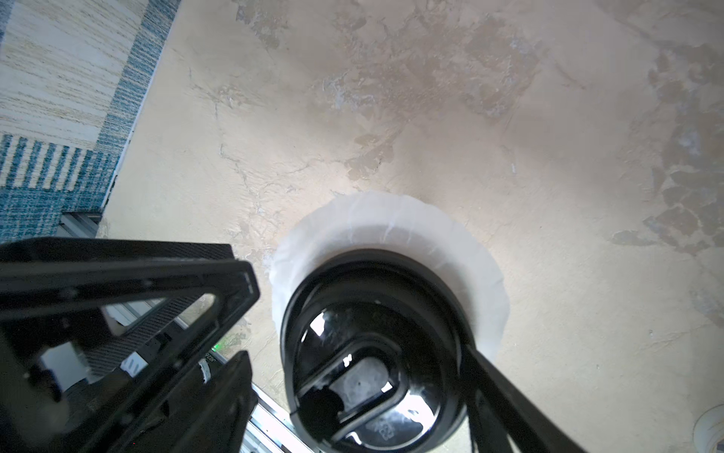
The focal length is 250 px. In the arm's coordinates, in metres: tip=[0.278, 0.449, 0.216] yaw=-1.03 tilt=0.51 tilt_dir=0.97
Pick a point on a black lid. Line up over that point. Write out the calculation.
Black lid: at (375, 298)
Spot straight below the gripper: (362, 363)
Gap right in the picture ≈ 0.005 m
Gap up in the picture ≈ 0.024 m
Picture right, in the arm's axes = (cos(yaw), sin(yaw)) = (cos(-1.03), sin(-1.03)) = (0.515, -0.857)
Picture up, in the arm's axes = (-sin(yaw), cos(yaw)) = (0.857, 0.515)
Move = gap right × picture right + gap up × picture up = 0.005 × (0.515, -0.857) + 0.024 × (0.857, 0.515) = (0.023, 0.008) m
Target = tip + move = (0.278, 0.449) + (0.023, 0.008) = (0.301, 0.457) m
Length of the move = √(0.023² + 0.008²) = 0.024 m
Already lined up (within 0.02 m)? 0.024 ≥ 0.02, so no
